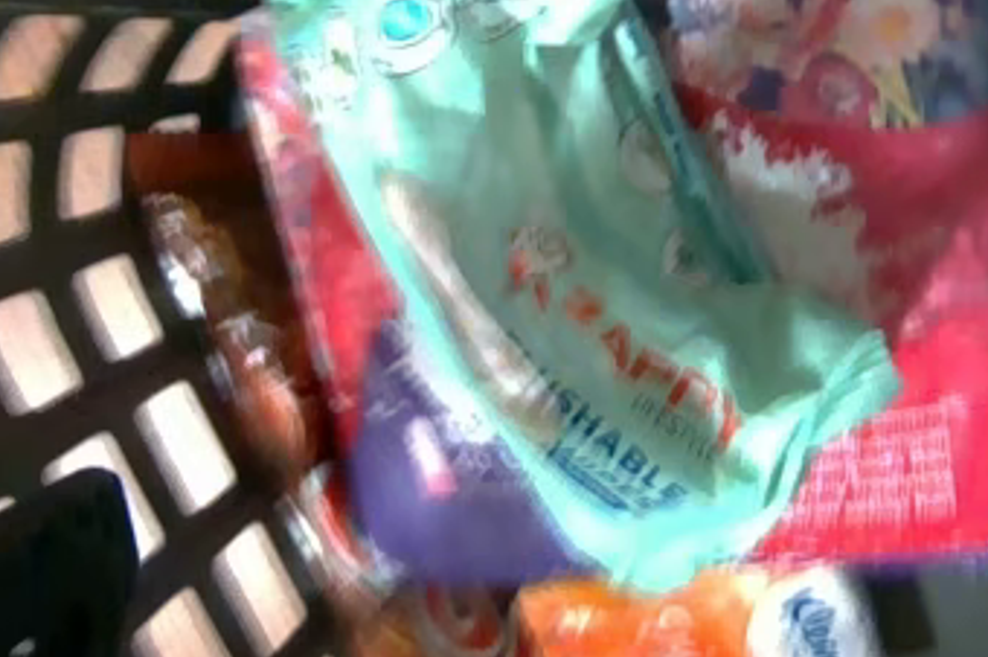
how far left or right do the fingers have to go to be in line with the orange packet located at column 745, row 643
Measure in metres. Right by 0.038 metres
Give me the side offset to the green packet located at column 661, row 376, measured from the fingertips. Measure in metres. Right by 0.013 metres
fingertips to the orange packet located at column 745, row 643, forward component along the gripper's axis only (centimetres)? 7.0 centimetres
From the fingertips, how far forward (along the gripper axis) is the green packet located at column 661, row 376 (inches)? 1.4 inches
